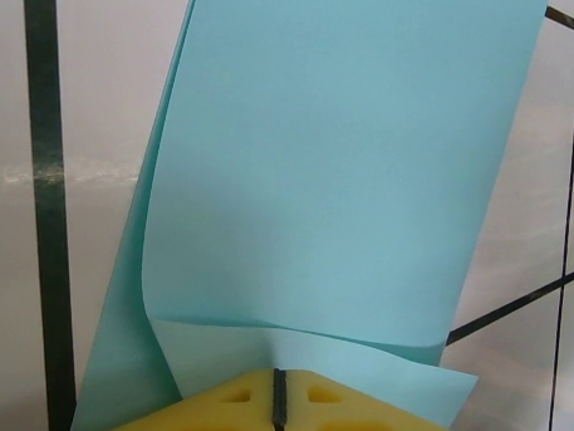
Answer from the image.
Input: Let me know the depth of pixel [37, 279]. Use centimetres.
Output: 6.5 centimetres.
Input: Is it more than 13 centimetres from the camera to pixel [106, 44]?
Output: Nope.
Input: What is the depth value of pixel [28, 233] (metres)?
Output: 0.064 metres.
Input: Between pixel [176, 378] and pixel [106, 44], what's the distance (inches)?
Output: 2.1 inches.
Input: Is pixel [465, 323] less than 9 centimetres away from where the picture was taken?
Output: Nope.
